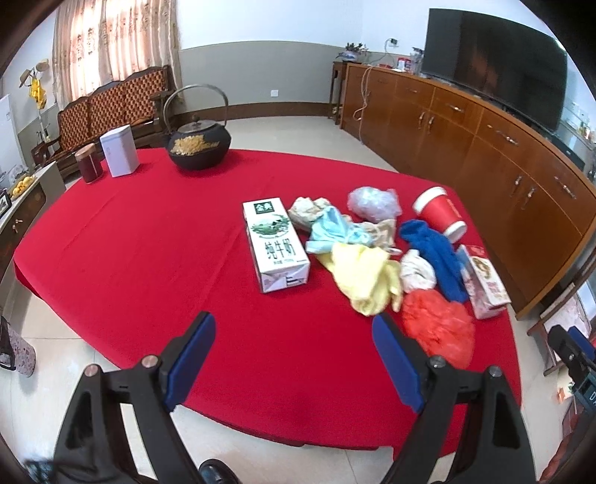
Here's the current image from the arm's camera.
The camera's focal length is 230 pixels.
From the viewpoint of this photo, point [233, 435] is 0.46 m away.
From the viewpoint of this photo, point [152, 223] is 0.33 m away.
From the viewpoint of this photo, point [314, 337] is 0.22 m away.
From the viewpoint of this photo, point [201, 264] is 0.28 m away.
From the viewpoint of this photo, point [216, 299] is 0.25 m away.
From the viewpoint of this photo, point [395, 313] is 0.23 m away.
